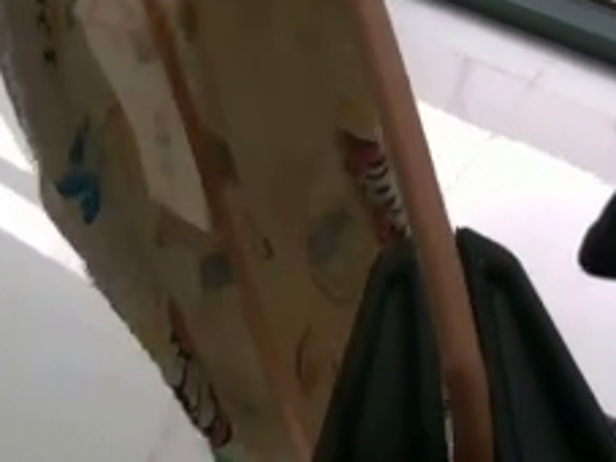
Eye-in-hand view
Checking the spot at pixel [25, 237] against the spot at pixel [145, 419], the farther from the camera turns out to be the spot at pixel [25, 237].
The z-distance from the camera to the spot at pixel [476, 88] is 1.60 metres.
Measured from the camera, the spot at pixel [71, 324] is 1.34 metres away.
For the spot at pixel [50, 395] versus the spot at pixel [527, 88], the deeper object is the spot at pixel [527, 88].
